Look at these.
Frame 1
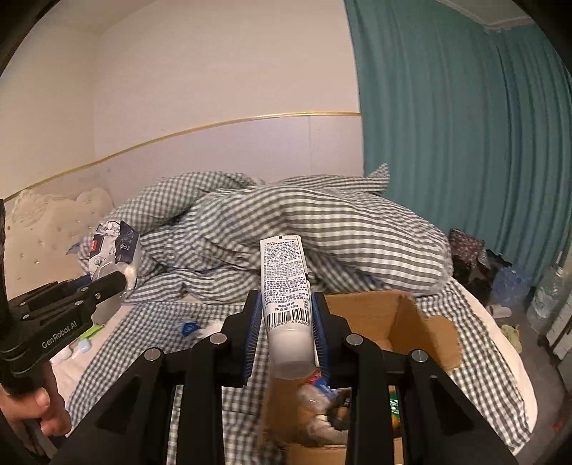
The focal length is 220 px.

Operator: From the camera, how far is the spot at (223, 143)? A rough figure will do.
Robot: ~1.3 meters
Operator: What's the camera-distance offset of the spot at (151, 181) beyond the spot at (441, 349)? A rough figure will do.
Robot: ~1.1 meters
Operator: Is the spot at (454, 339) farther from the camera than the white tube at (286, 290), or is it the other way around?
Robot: the spot at (454, 339)
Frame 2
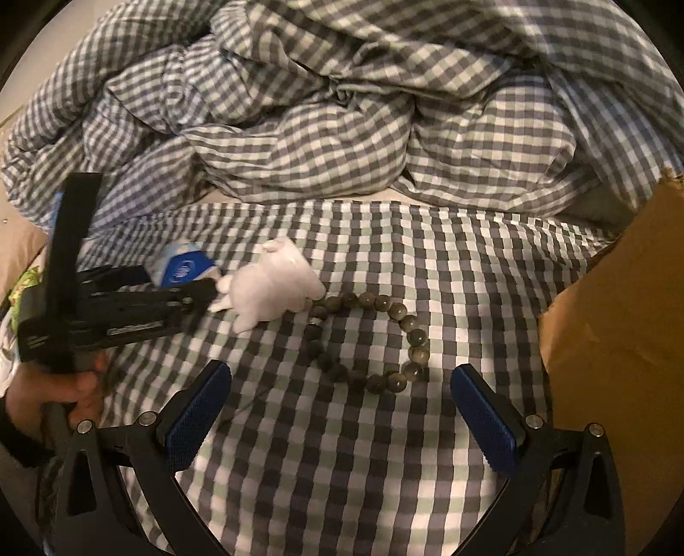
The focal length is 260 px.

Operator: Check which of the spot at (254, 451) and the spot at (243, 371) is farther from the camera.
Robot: the spot at (243, 371)
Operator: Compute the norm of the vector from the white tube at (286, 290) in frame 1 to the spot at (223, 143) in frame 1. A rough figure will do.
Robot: ~1.4 meters
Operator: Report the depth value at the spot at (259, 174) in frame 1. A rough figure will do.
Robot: ~1.4 meters
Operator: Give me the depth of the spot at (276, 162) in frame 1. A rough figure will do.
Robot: ~1.3 meters
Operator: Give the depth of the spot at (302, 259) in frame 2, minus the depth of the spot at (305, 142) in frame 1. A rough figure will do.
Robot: -1.1 meters
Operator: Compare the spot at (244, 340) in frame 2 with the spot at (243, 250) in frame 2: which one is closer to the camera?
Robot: the spot at (244, 340) in frame 2
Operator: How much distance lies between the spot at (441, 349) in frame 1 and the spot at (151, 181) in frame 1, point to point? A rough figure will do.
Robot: ~1.8 meters
